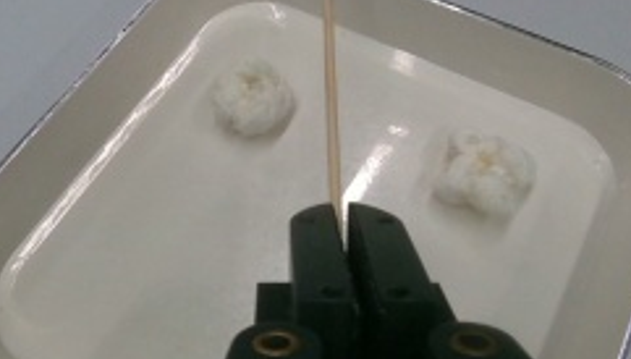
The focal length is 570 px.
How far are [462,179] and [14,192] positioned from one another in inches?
4.57

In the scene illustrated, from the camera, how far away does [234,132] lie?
16.7cm

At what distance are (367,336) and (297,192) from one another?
82 millimetres

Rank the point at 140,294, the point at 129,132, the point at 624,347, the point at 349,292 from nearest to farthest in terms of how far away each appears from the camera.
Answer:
the point at 349,292
the point at 624,347
the point at 140,294
the point at 129,132

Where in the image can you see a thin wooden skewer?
(331, 64)

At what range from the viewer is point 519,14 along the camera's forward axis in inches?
7.69

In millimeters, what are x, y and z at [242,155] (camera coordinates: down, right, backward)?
(-7, -21, -163)

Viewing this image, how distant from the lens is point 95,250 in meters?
0.148

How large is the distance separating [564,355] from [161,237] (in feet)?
0.346

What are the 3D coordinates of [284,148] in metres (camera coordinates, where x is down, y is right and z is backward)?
(-0.009, -0.009, -0.165)

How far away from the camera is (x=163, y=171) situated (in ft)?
0.526

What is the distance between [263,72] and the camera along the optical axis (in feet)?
0.536

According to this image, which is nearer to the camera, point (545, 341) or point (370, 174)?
point (545, 341)

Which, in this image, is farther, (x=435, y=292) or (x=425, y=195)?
(x=425, y=195)

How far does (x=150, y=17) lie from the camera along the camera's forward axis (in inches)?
6.66

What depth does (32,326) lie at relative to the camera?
13.8 cm

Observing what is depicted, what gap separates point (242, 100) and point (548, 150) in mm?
88

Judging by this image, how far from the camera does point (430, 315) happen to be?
75 millimetres
